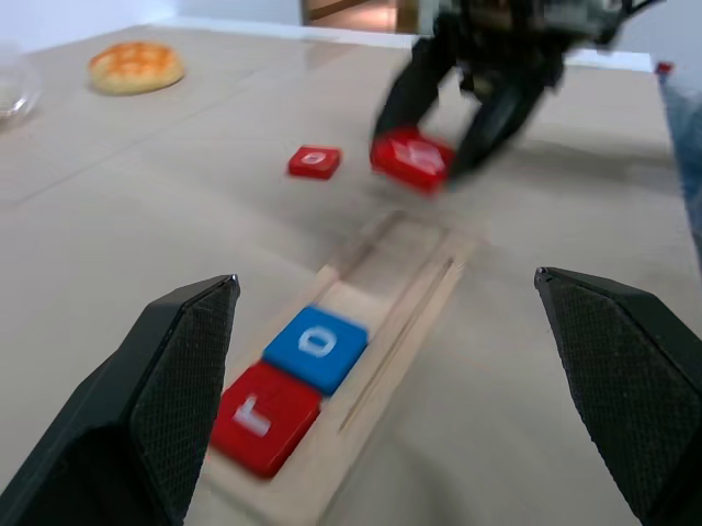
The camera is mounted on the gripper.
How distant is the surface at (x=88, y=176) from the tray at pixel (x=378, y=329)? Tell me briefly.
About 250 millimeters.

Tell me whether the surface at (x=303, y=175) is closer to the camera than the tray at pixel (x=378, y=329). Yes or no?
No.

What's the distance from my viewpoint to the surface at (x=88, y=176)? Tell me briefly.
Depth: 303 millimeters.

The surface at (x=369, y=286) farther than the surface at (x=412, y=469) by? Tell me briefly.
68 millimeters behind.

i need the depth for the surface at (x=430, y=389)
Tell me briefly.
Roughly 163 millimeters from the viewpoint.

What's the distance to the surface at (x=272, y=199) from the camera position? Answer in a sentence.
That's 273 millimeters.

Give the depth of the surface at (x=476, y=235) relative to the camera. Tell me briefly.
Close to 244 millimeters.

